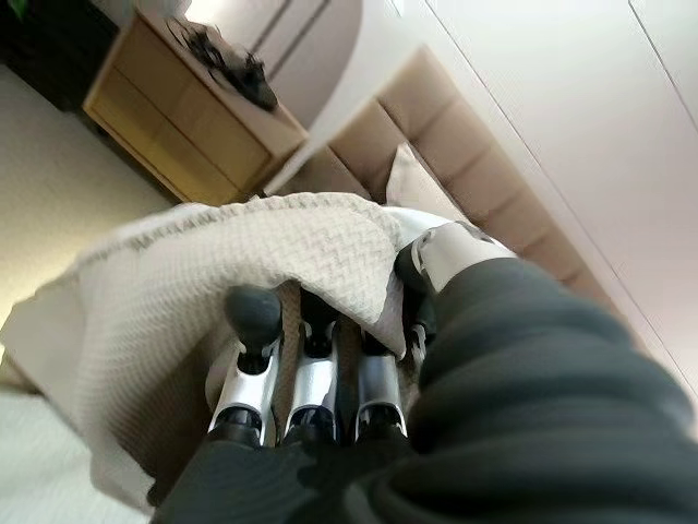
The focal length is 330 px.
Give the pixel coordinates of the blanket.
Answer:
(218,262)

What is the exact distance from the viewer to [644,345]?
4.269ft
